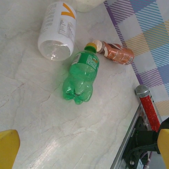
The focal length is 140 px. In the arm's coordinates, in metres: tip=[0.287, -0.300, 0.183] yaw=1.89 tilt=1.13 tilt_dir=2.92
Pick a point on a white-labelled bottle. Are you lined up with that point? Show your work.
White-labelled bottle: at (57, 30)
Going straight down, the gripper lands at: (4, 143)
Error right in the image: about 0.020 m
Error up in the image: about 0.178 m
Image right, in the arm's axes = (cos(yaw), sin(yaw)) = (cos(1.89), sin(1.89)) = (-0.314, 0.949)
Image up, in the arm's axes = (-sin(yaw), cos(yaw)) = (-0.949, -0.314)
Move = error right * image right + error up * image up = 0.020 * (-0.314, 0.949) + 0.178 * (-0.949, -0.314) = (-0.175, -0.037) m
Goal = tip + move = (0.287, -0.300) + (-0.175, -0.037) = (0.112, -0.337) m
Distance to move = sqrt((-0.175)^2 + (-0.037)^2) = 0.179 m
Lined up (within 0.02 m)? 0.179 >= 0.02, so no
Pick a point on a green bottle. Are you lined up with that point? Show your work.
Green bottle: at (81, 77)
Going straight down, the gripper lands at: (4, 143)
Error right in the image: about 0.093 m
Error up in the image: about 0.119 m
Image right, in the arm's axes = (cos(yaw), sin(yaw)) = (cos(1.89), sin(1.89)) = (-0.314, 0.949)
Image up, in the arm's axes = (-sin(yaw), cos(yaw)) = (-0.949, -0.314)
Move = error right * image right + error up * image up = 0.093 * (-0.314, 0.949) + 0.119 * (-0.949, -0.314) = (-0.142, 0.051) m
Goal = tip + move = (0.287, -0.300) + (-0.142, 0.051) = (0.145, -0.249) m
Distance to move = sqrt((-0.142)^2 + 0.051^2) = 0.151 m
Lined up (within 0.02 m)? 0.151 >= 0.02, so no
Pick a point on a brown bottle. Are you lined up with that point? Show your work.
Brown bottle: at (118, 52)
Going straight down, the gripper lands at: (4, 143)
Error right in the image: about 0.247 m
Error up in the image: about 0.264 m
Image right, in the arm's axes = (cos(yaw), sin(yaw)) = (cos(1.89), sin(1.89)) = (-0.314, 0.949)
Image up, in the arm's axes = (-sin(yaw), cos(yaw)) = (-0.949, -0.314)
Move = error right * image right + error up * image up = 0.247 * (-0.314, 0.949) + 0.264 * (-0.949, -0.314) = (-0.328, 0.152) m
Goal = tip + move = (0.287, -0.300) + (-0.328, 0.152) = (-0.041, -0.148) m
Distance to move = sqrt((-0.328)^2 + 0.152^2) = 0.362 m
Lined up (within 0.02 m)? 0.362 >= 0.02, so no
